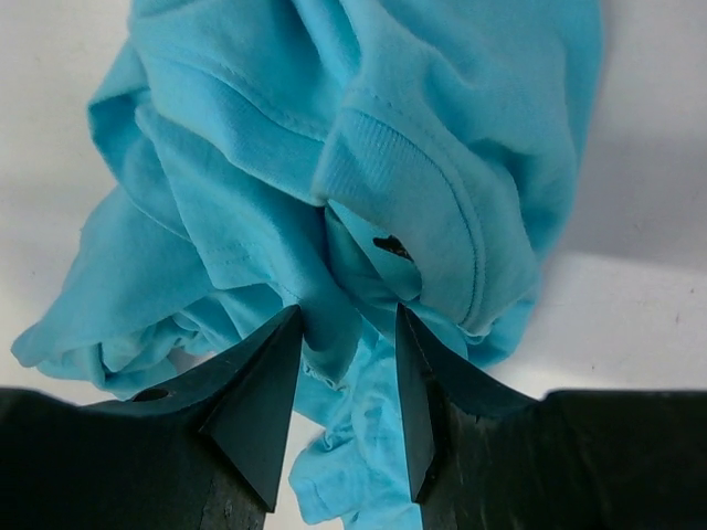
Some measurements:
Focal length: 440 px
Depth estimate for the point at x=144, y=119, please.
Roughly 0.150 metres

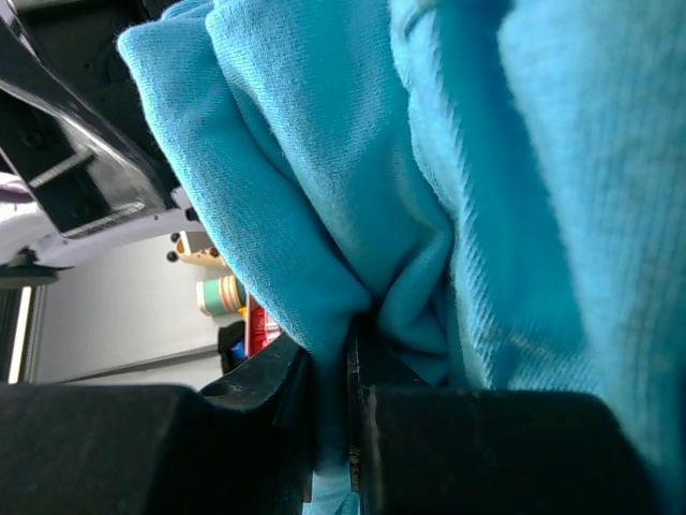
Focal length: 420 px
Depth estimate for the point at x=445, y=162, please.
Roughly 0.085 metres

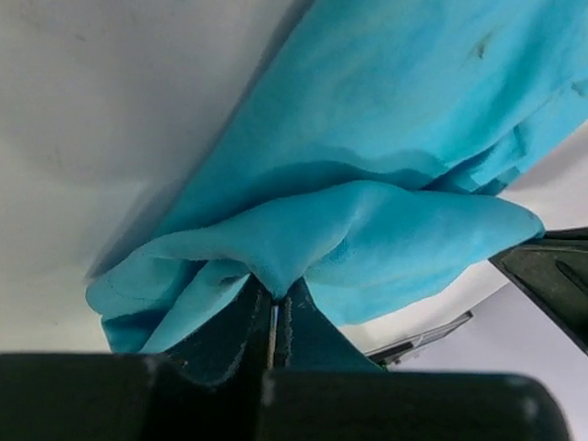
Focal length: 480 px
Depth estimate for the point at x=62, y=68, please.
Roughly 0.096 metres

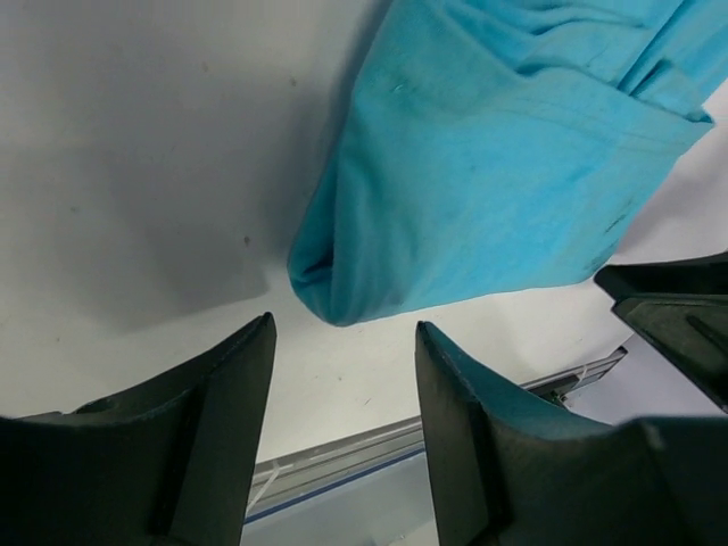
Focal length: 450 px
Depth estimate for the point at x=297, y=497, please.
Roughly 0.349 metres

